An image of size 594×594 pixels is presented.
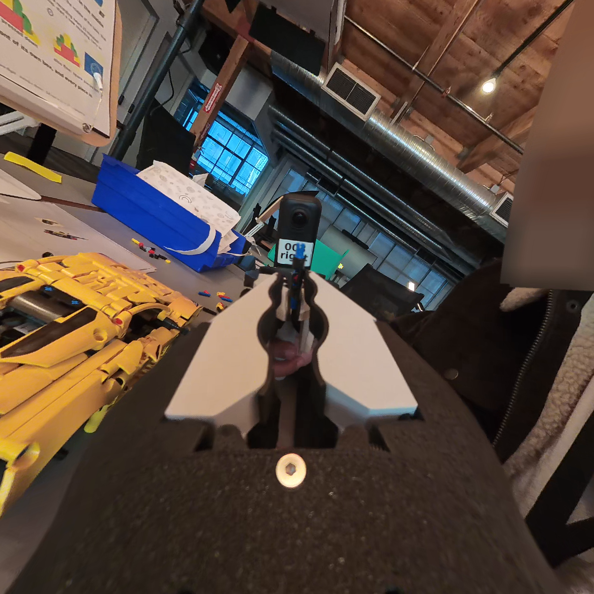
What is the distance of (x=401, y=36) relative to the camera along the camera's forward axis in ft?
9.22

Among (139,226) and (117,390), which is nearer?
(117,390)

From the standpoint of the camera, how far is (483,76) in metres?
2.67

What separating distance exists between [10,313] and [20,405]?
0.07m

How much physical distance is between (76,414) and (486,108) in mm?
4329

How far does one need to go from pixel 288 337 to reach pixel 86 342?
152 millimetres

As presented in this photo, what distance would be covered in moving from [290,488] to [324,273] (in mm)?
1464

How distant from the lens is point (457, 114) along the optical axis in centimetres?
324.1

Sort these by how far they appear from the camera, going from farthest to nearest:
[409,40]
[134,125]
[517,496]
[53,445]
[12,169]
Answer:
1. [409,40]
2. [134,125]
3. [12,169]
4. [517,496]
5. [53,445]

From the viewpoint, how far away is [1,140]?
2501mm

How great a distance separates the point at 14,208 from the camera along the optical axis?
1.063 ft

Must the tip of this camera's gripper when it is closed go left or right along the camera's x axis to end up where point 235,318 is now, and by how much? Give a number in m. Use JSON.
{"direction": "left", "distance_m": 0.024}

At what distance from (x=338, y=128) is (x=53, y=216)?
219.15 inches

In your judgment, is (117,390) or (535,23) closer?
(117,390)

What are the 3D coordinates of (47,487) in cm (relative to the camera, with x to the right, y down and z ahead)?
(-12.8, 9.8, 12.8)

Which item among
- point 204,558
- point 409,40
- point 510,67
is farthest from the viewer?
point 409,40

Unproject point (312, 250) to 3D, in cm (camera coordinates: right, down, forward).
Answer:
(1.8, -5.4, 28.9)

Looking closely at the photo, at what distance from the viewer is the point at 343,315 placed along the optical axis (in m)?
0.10

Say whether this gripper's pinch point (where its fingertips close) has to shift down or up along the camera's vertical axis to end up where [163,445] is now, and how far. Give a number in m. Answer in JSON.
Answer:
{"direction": "down", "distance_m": 0.049}

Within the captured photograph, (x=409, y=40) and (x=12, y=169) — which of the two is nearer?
(x=12, y=169)

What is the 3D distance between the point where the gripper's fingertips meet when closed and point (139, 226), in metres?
0.52

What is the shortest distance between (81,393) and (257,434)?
0.16 meters

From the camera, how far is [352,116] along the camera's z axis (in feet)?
10.51

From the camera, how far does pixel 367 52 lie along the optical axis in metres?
3.25

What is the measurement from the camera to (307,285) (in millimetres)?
127

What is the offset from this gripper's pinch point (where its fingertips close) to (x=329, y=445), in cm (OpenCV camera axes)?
(3.4, 17.0, 10.9)

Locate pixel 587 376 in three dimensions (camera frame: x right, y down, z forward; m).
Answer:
(0.235, 0.065, 0.201)
